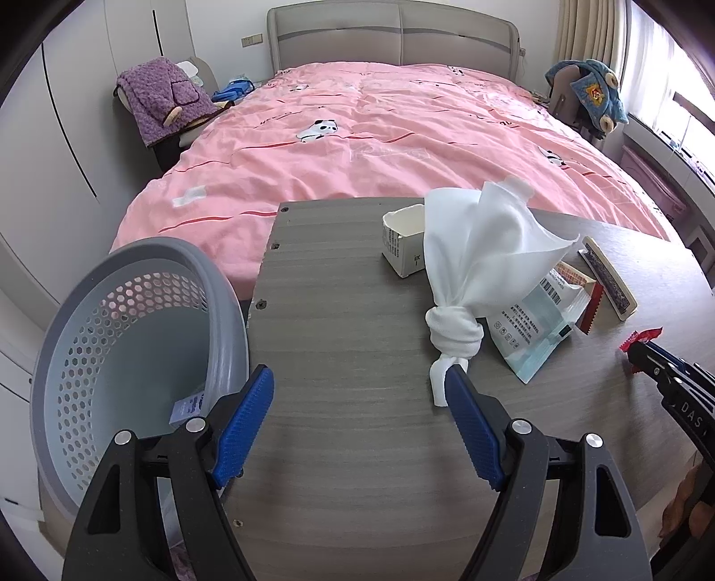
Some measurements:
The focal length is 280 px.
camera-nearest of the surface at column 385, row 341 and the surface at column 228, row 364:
The surface at column 228, row 364.
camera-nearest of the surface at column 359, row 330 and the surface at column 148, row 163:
The surface at column 359, row 330.
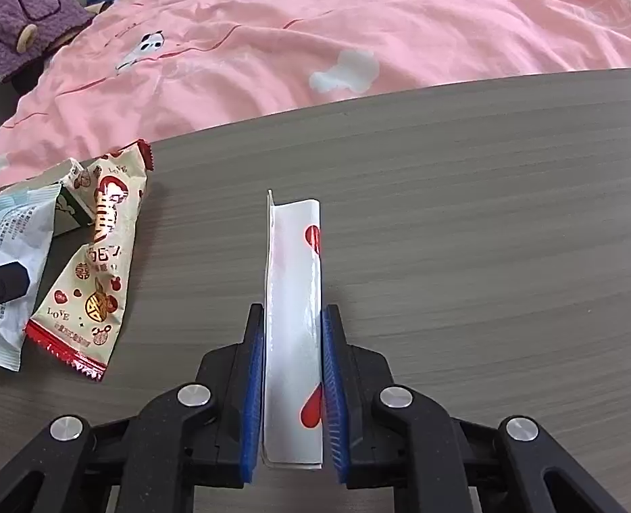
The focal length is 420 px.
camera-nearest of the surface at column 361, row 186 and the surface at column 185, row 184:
The surface at column 361, row 186.
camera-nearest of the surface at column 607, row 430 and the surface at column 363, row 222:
The surface at column 607, row 430.
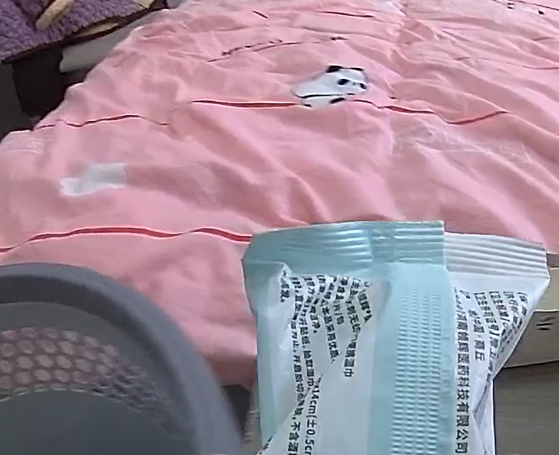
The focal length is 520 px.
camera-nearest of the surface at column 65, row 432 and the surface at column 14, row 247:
The surface at column 65, row 432.
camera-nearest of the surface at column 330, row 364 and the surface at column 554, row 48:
The surface at column 330, row 364.
